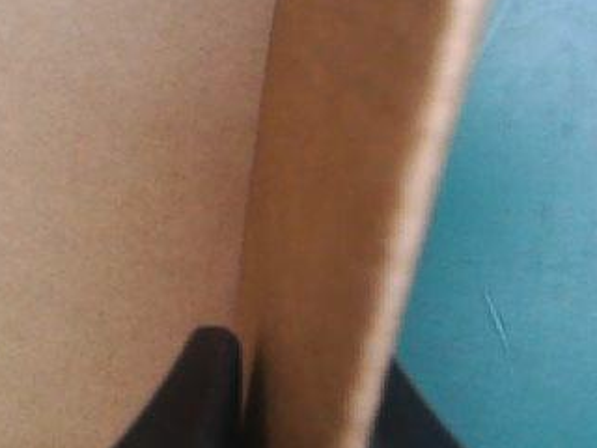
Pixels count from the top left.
Input: Say the depth of pixel <284, 79>.
Options: 14.0 centimetres | 9.3 centimetres
Output: 14.0 centimetres
Input: Say the depth of pixel <478, 389>.
Options: 8.4 centimetres | 3.9 centimetres | 1.8 centimetres | 18.0 centimetres
Output: 18.0 centimetres
Input: Say the depth of pixel <138, 148>.
Options: 16.8 centimetres | 35.3 centimetres
Output: 16.8 centimetres
Input: Say the depth of pixel <541, 53>.
Options: 16.1 centimetres | 8.0 centimetres
Output: 16.1 centimetres
Input: Say the depth of pixel <86, 178>.
Options: 17.0 centimetres | 12.1 centimetres
Output: 17.0 centimetres
Input: Say the depth of pixel <181, 213>.
Options: 9.6 centimetres | 17.1 centimetres | 3.0 centimetres | 5.4 centimetres
Output: 17.1 centimetres
Input: Are the camera and pixel <568, 280> separated by more than 13 centimetres?
Options: No | Yes
Output: Yes
Input: Compute the norm of the vector from pixel <86, 178> to pixel <284, 79>.
Options: 5.0 centimetres | 10.6 centimetres
Output: 5.0 centimetres
